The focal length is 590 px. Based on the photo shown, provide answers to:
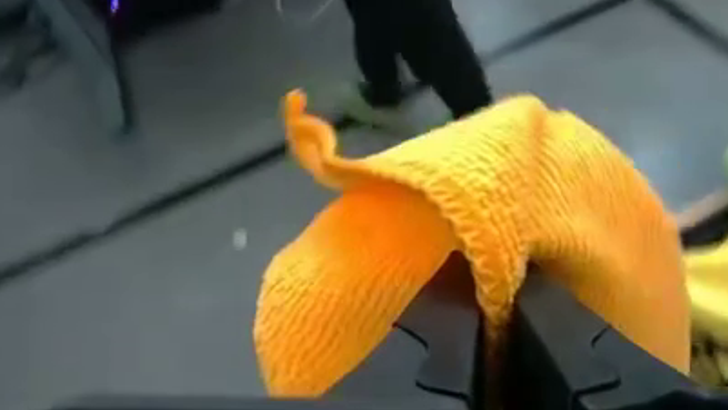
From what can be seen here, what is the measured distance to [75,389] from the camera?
1.638 m

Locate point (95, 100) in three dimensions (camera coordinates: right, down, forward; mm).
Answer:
(-1057, -418, 2452)

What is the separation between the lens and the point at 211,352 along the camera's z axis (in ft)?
5.187

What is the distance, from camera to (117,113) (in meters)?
2.271

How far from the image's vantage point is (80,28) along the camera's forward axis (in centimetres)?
228.5

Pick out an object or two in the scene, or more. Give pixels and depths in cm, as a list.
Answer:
- orange towel (507, 242): 8.9 cm

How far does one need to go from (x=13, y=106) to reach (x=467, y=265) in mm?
2902

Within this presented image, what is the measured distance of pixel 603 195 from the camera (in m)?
0.112

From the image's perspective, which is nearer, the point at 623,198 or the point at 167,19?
the point at 623,198

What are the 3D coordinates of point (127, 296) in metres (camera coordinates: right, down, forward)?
(-0.669, 0.261, 1.783)

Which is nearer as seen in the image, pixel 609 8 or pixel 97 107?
pixel 609 8

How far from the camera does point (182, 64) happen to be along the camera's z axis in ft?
8.058

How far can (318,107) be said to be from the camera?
2.069m

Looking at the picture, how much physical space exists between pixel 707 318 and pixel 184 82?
2.268 metres

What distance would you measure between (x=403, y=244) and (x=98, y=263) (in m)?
1.978

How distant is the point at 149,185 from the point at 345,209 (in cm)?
207.0

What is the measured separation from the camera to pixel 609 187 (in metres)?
0.113

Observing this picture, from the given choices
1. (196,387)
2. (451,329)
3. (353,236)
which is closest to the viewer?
(451,329)
